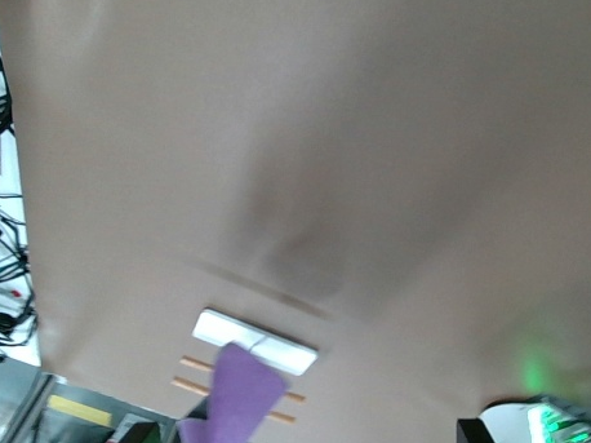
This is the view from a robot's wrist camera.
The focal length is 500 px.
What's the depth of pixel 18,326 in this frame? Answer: That's 1168mm.
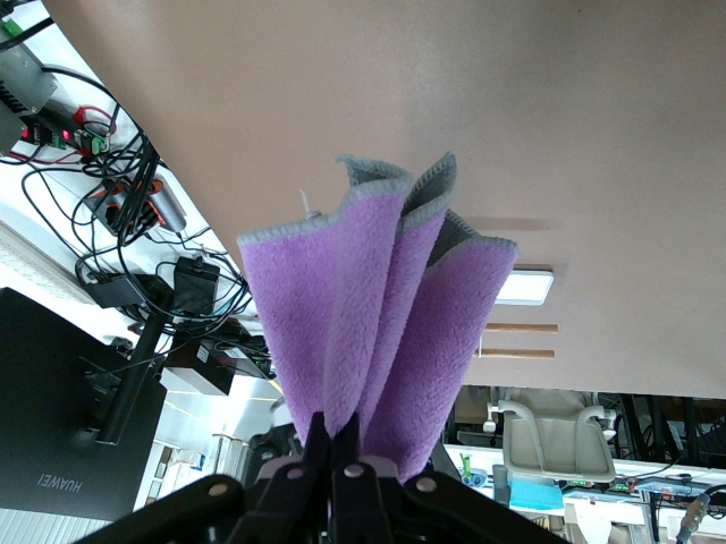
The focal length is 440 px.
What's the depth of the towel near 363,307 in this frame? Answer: That's 139mm.
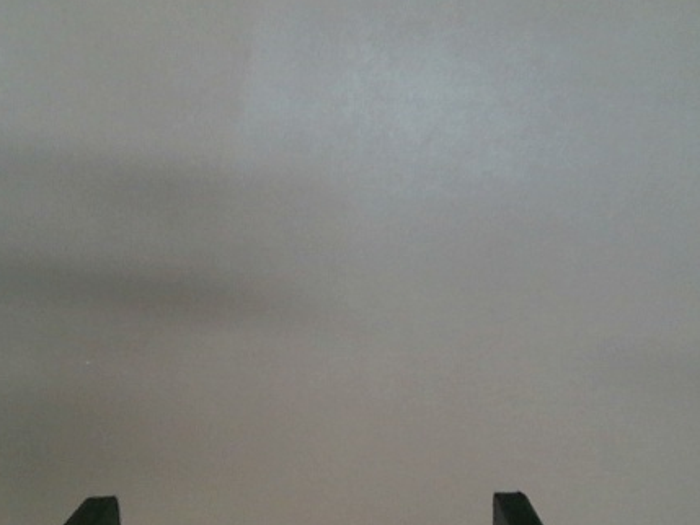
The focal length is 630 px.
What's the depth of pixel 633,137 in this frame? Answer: That's 527mm.
